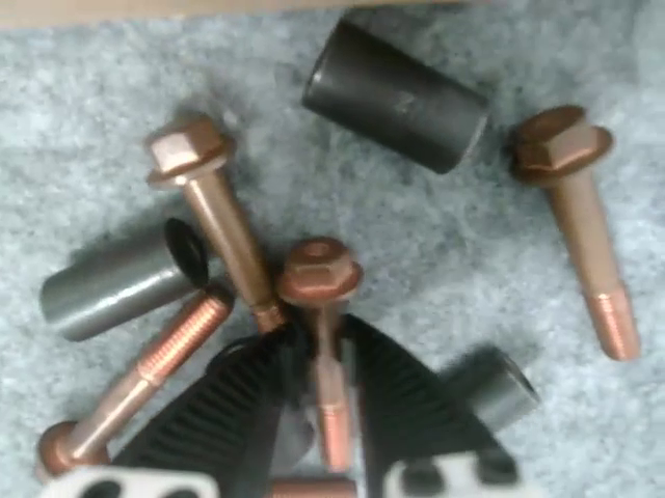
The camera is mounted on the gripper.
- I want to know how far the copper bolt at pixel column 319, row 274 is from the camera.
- 10.1 centimetres
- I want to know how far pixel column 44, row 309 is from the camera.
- 10.6 centimetres
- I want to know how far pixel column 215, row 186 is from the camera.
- 10.1 centimetres
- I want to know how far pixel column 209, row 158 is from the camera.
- 9.4 centimetres
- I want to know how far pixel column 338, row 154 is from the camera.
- 10.9 centimetres
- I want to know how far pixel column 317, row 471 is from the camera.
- 15.4 centimetres
